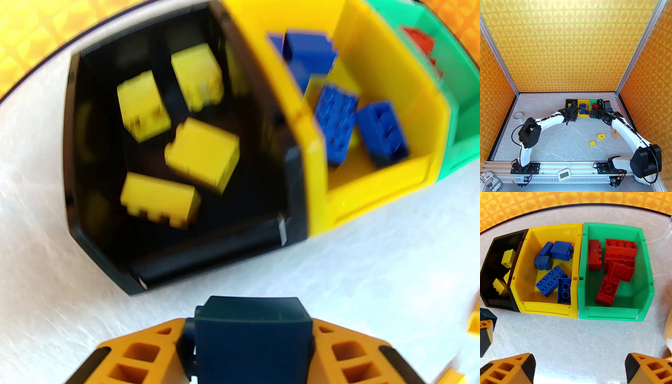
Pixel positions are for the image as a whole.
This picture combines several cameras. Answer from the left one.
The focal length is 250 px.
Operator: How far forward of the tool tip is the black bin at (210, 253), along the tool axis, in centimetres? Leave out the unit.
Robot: 4.9
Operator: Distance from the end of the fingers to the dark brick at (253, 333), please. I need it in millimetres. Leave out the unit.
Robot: 22
